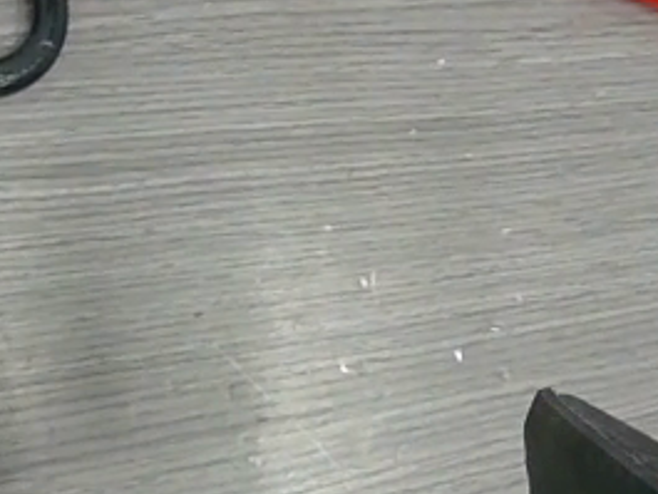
### In three-dimensional space, how far apart are pixel (445,311) and pixel (567,197)? Tell me briefly.
Taking depth into account, pixel (445,311) and pixel (567,197) are 5 cm apart.

### From pixel (336,435), how far is pixel (602,368)? Tell me briefly.
Taking depth into account, pixel (336,435) and pixel (602,368) are 9 cm apart.

### Give me the depth of pixel (269,125). Tell me briefly.
Relative to the camera, pixel (269,125) sits at a depth of 24 cm.

### What's the distance from my viewpoint to pixel (445,311)? Tell me briefly.
Relative to the camera, pixel (445,311) sits at a depth of 26 cm.

### From the camera, how far is pixel (567,197)? Tell me briefly.
The camera is separated from pixel (567,197) by 28 cm.

